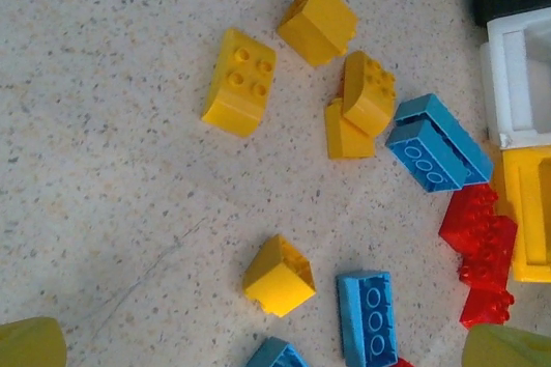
If the photo is rotated 90 degrees clockwise, which ends up farther right: the yellow brick @ <279, 282> or the yellow lego @ <241, 81>? Format: JSON
=> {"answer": "the yellow lego"}
If this photo were flipped upside down, would the yellow lego @ <241, 81> appear above the yellow brick @ <279, 282>? Format: JSON
=> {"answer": "no"}
